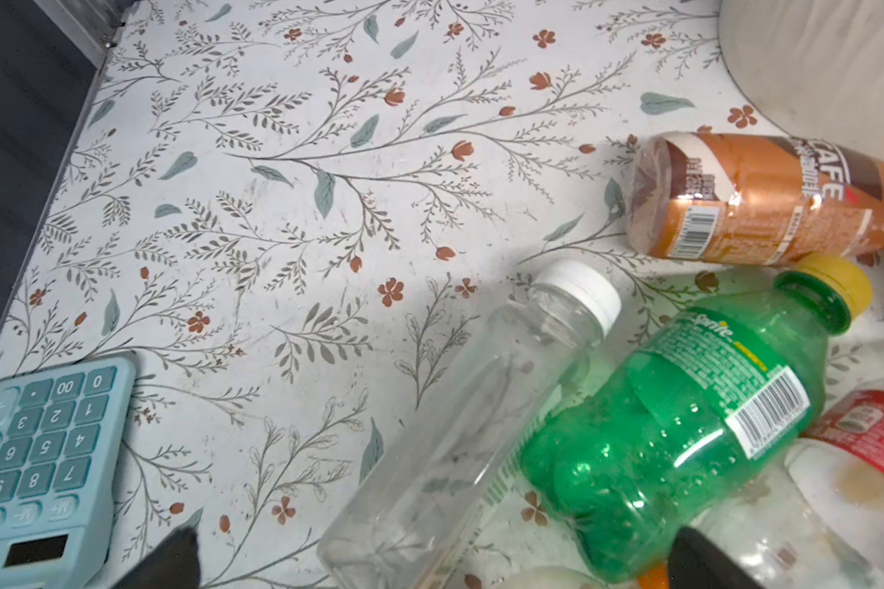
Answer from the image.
Which way, right or left in the camera view, would the teal calculator need to slide to close the horizontal gap with the green bottle seen at 718,394? right
In standard pixel coordinates, does the teal calculator have a larger x-coordinate than the green bottle seen at 718,394? no
Which is nearer to bumping into the top border of the picture: the green bottle seen at 718,394 or the teal calculator? the green bottle
